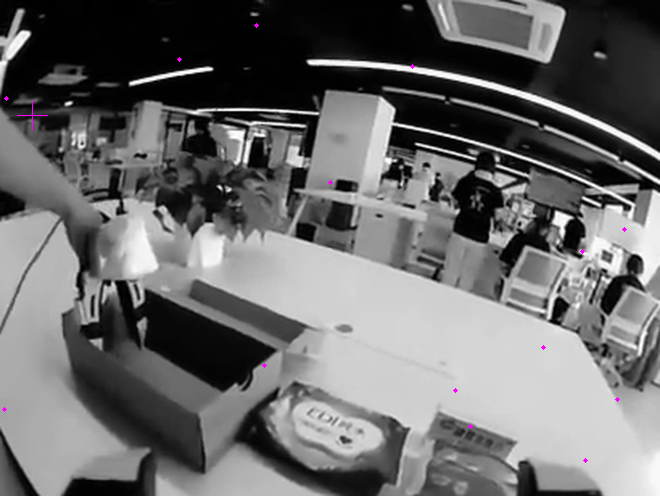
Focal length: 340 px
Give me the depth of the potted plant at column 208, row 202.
around 0.79 m
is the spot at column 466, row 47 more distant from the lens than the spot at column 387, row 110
no
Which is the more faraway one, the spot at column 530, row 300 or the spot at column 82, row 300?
the spot at column 530, row 300
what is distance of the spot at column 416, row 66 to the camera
around 3.72 m
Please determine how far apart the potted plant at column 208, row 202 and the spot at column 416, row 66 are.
around 3.89 m
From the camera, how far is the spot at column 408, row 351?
around 0.63 m
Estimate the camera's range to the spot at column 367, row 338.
around 0.66 m
